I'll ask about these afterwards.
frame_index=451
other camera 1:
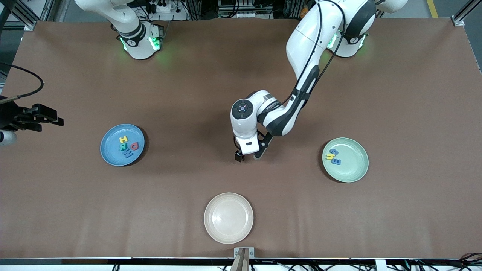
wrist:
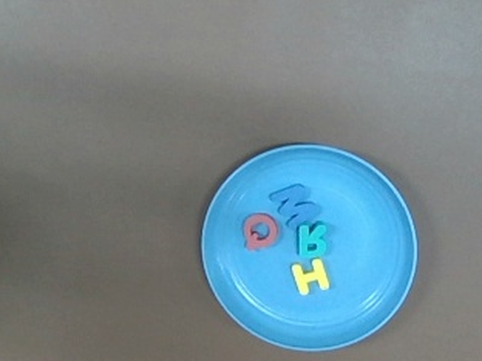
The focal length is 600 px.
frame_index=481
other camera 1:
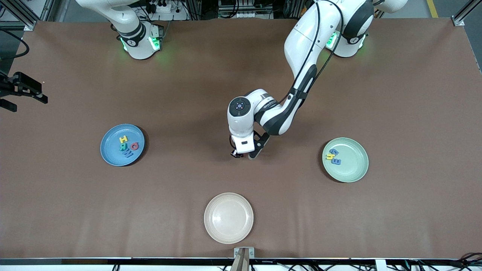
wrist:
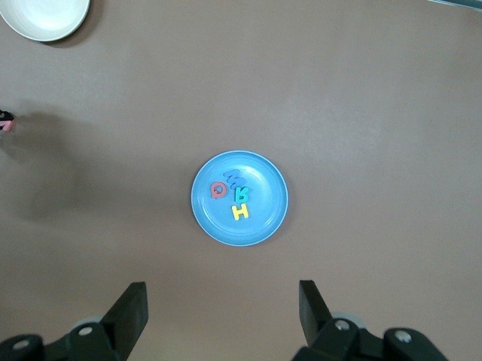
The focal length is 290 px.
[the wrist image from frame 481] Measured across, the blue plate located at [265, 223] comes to 0.199m.
